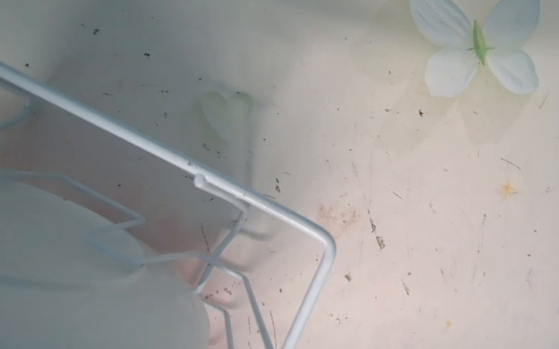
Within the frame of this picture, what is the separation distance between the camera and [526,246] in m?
0.232

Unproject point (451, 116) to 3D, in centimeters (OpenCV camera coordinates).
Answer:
(12.7, -4.0, 24.2)

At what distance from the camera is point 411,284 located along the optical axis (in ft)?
0.800

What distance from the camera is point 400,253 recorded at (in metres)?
0.245

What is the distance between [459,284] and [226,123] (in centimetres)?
19.7

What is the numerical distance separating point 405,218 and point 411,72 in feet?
0.328

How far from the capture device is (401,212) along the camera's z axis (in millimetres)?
246

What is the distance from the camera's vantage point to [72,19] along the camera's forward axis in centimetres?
27.9

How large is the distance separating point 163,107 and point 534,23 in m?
0.277

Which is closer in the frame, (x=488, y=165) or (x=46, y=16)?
(x=488, y=165)

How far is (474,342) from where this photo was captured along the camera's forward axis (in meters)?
0.236

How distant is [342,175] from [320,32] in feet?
0.320

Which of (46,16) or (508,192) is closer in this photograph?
(508,192)

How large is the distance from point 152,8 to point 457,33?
0.214 meters

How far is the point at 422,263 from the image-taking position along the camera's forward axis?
243 mm

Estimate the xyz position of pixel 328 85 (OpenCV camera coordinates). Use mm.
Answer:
(37, -59, 255)

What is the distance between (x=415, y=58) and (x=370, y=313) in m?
0.175

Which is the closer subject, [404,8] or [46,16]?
[404,8]

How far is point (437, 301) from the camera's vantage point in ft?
0.791

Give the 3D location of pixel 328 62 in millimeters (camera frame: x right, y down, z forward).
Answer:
(37, -74, 255)

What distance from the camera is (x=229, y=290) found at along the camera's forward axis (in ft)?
0.857
